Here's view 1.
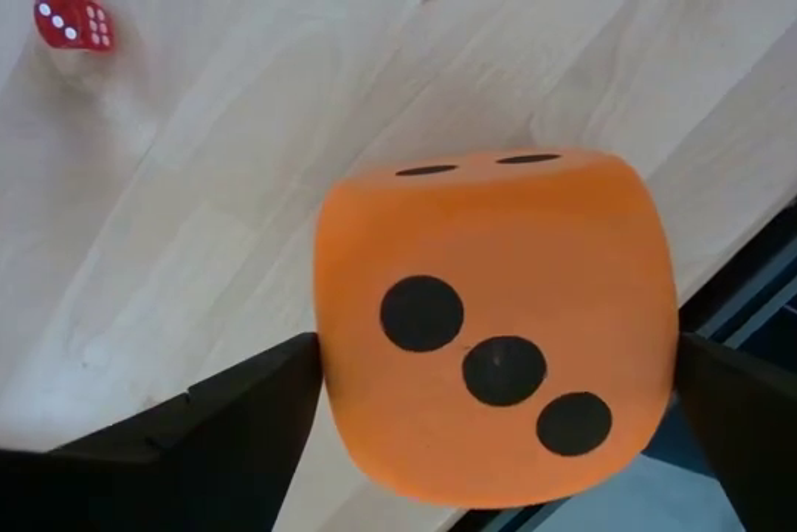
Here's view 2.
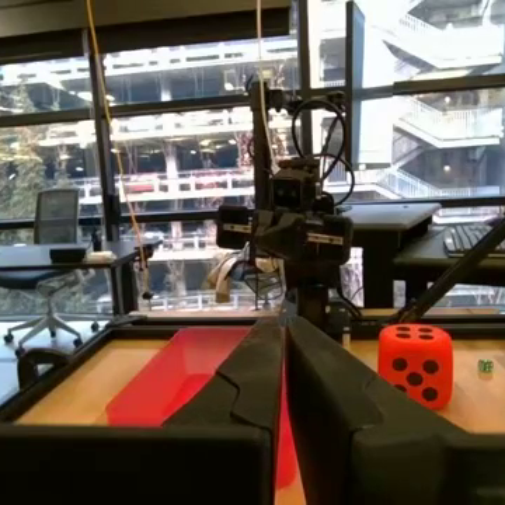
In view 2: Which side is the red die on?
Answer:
right
